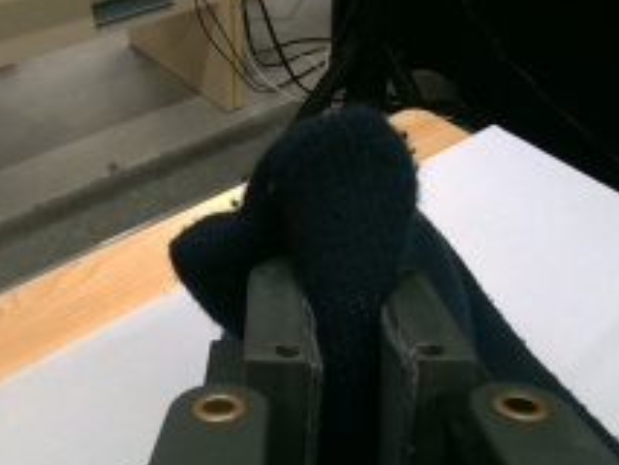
The segment joining the spot at pixel 228,446 and the knit at 347,213 has a length of 0.04 meters.
The photo places the knit at 347,213 at a depth of 0.10 meters.
Measured from the camera, the spot at pixel 149,91 is 1.93 meters away.
In this photo, of the spot at pixel 36,379 and the spot at pixel 228,446, the more distant one is the spot at pixel 36,379.
Along the camera's viewing axis, the spot at pixel 492,454 is 0.06 meters out.
